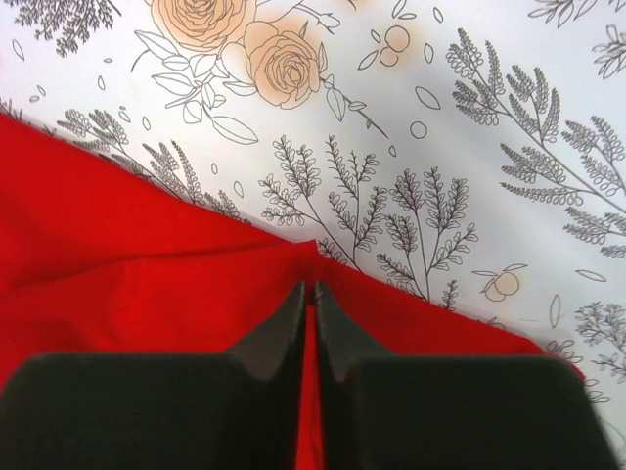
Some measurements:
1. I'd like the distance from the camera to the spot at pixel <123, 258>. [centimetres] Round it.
Looking through the camera, the spot at pixel <123, 258> is about 17 centimetres away.
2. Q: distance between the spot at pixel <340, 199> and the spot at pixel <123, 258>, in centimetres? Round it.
The estimated distance from the spot at pixel <123, 258> to the spot at pixel <340, 199> is 10 centimetres.
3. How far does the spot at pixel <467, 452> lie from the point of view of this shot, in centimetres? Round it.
The depth of the spot at pixel <467, 452> is 3 centimetres.
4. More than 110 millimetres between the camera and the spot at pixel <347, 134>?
yes
